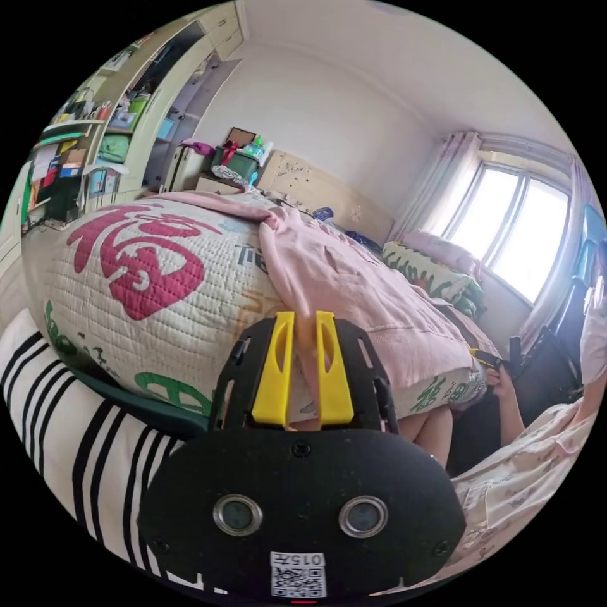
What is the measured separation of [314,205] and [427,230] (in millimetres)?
1336

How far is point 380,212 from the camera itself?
2105 millimetres

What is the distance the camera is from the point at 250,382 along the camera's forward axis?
7.3cm

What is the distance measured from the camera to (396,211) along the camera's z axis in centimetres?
210.0

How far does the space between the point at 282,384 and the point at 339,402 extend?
2.6 centimetres

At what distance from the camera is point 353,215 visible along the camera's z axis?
2065 millimetres

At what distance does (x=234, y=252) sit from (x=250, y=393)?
0.522 feet

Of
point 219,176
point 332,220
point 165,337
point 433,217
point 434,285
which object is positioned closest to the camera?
point 165,337

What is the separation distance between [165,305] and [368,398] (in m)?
0.14

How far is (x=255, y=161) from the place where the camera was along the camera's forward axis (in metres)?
1.36

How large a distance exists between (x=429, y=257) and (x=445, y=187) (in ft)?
3.78

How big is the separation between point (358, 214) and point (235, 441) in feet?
8.16

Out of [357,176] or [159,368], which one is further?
[357,176]

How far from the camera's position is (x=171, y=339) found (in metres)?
0.11

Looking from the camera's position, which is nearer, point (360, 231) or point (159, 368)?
point (159, 368)

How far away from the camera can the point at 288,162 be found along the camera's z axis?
1596mm

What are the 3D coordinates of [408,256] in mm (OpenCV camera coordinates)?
(791, -410, 1223)

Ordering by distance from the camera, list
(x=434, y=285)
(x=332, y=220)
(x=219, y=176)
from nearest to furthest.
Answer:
(x=434, y=285), (x=219, y=176), (x=332, y=220)

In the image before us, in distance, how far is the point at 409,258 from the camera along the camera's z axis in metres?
1.20

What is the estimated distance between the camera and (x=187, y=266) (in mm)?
131

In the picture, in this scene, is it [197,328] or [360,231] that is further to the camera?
[360,231]

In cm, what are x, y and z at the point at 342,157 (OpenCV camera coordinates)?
(42.0, -182.7, 165.4)

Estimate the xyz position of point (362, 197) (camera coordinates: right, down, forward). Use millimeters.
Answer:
(710, -1434, 1969)
